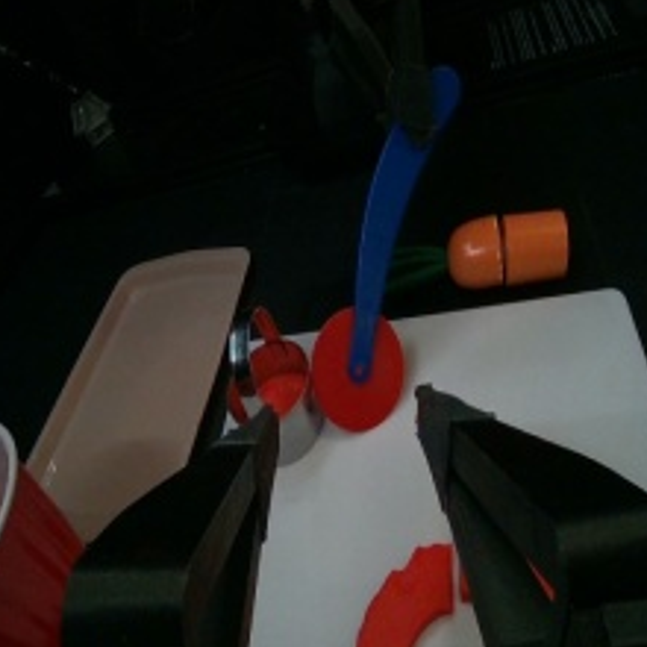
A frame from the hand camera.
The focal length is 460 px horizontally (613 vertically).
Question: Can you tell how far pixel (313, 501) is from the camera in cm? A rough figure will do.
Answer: 28

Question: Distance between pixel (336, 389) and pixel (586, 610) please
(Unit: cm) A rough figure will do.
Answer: 22

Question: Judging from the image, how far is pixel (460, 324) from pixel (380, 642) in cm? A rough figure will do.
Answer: 16

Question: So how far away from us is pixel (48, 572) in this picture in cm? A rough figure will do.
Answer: 22

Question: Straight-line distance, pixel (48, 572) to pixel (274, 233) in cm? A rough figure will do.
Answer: 28

